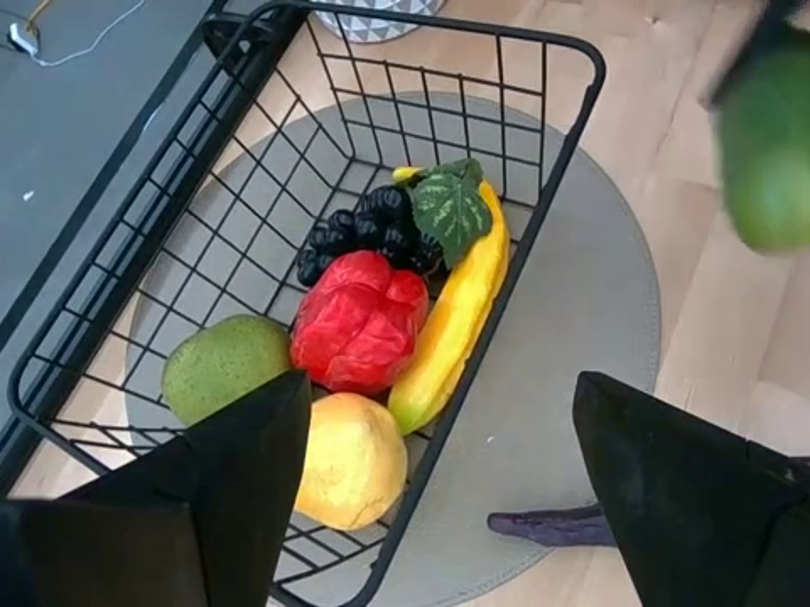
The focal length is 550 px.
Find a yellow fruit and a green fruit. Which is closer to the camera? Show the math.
Yellow fruit: pixel (355, 461), depth ≈ 26.3 cm
Green fruit: pixel (230, 356), depth ≈ 31.4 cm
Compare the depths: 26.3 < 31.4
Closer: yellow fruit
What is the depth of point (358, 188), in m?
0.442
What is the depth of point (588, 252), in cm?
37.2
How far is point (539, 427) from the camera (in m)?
0.327
